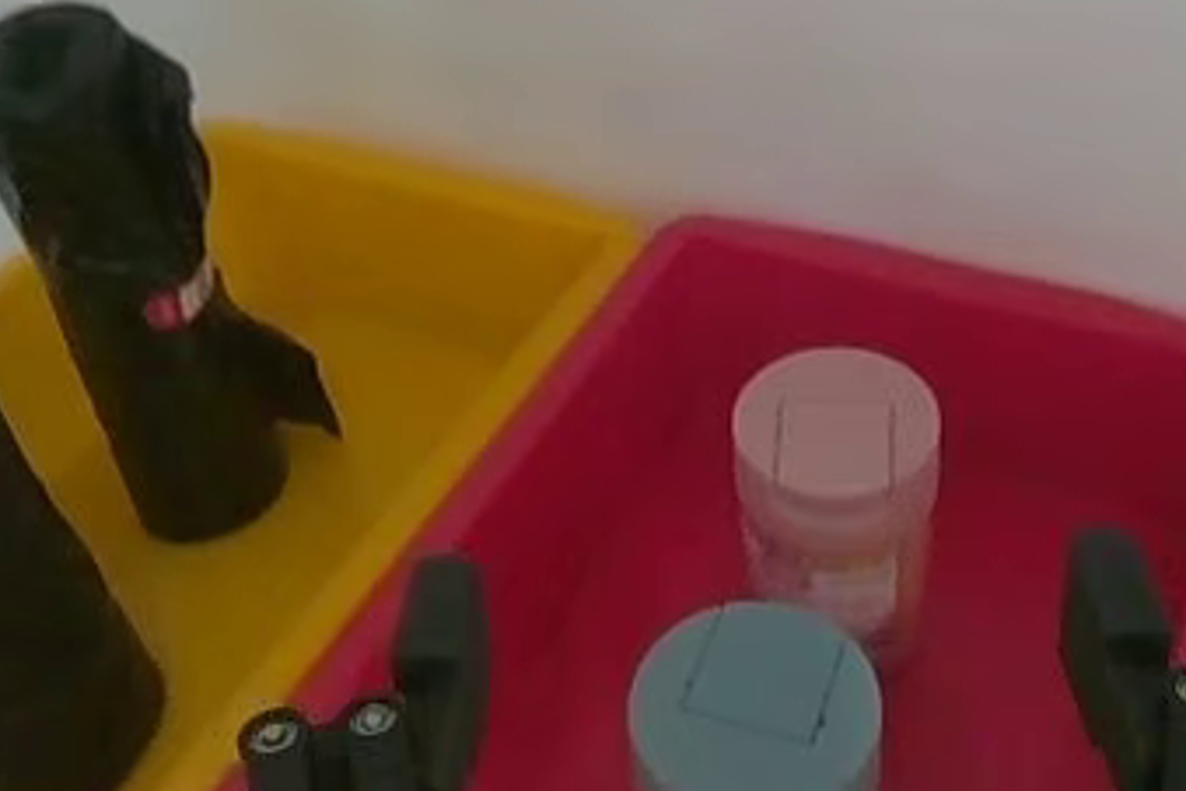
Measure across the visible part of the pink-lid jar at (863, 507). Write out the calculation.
Physical size ≈ 4.4 cm
Endpoints: (743, 507), (932, 507)
Size in pixels = 932 - 743 = 189 px
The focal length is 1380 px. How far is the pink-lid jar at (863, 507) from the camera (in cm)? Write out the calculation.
Distance from the camera = focal length * physical size / size in pixels = 1380 * 4.4 / 189 = 32.1 cm
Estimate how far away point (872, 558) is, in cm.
32.7
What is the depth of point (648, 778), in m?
0.26
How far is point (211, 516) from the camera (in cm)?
40.9
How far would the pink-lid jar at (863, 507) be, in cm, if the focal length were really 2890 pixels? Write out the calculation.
Distance from the camera = focal length * physical size / size in pixels = 2890 * 4.4 / 189 = 67.3 cm
